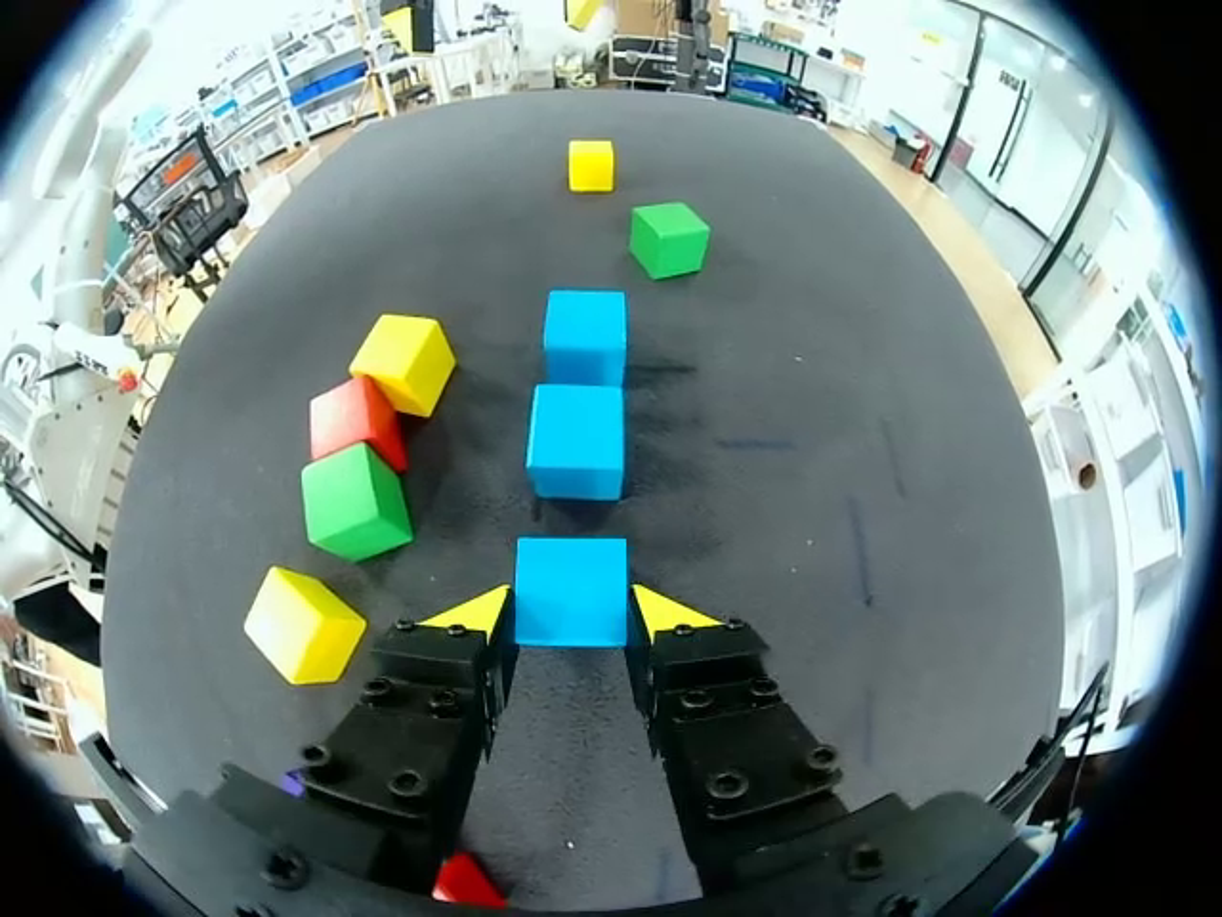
If you removed whichever of the green cube near (358, 520) or the blue cube near (569, 581) is further right in the image, which would remain? Answer in JSON. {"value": "the green cube"}
Which half of the photo should I crop off to keep the yellow cube near (298, 621), left or right? Answer in JSON. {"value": "right"}
Which of the blue cube near (569, 581) or the yellow cube near (298, 621) could be slid right, as the camera sees it, without getting any closer to the other? Answer in JSON. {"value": "the blue cube"}
